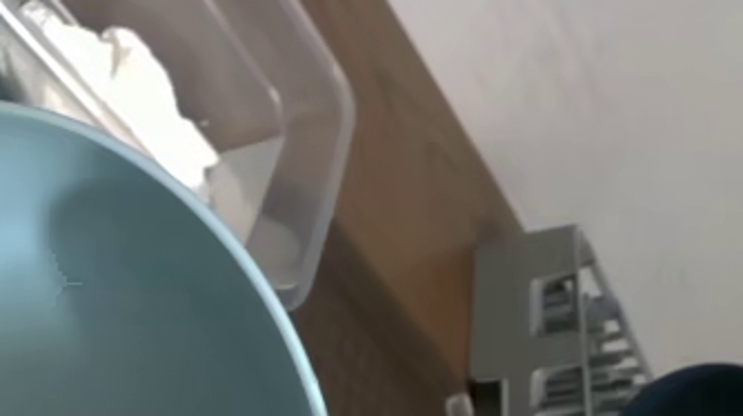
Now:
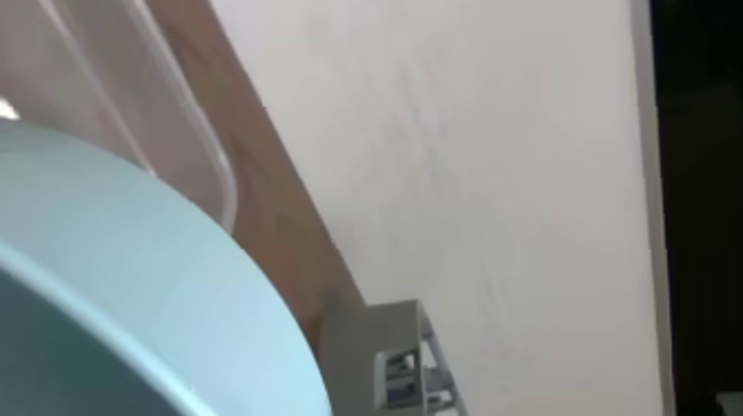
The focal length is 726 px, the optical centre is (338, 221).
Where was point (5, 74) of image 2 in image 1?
[133, 7]
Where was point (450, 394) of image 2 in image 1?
[617, 325]
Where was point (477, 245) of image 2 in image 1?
[645, 168]
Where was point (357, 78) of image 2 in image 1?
out of view
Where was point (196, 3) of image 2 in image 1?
out of view
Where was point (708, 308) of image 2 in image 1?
out of view
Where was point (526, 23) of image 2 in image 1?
out of view
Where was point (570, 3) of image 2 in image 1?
out of view
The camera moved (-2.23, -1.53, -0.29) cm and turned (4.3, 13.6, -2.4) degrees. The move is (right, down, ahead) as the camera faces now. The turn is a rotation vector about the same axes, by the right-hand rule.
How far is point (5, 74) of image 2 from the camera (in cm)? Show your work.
In image 1: (133, 7)
Lens distortion: small
Without the rotation = (133, 7) rotated by (-4.3, -13.6, 2.4) degrees = (-55, 34)
Shift in x = -55 - 5 = -60 px
Pixels from centre = -55 - 338 = -393 px
Depth = (focal length * move right - pixels from centre * move ahead) / shift = (726 * (-2.23) - (-393) * (-0.29)) / (-60) = (-1618.98 - 113.97) / (-60) = -1732.95 / (-60) = 28.9 cm
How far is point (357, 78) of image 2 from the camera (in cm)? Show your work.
In image 1: out of view, so can't triangulate
Depth ~ 69.9 cm
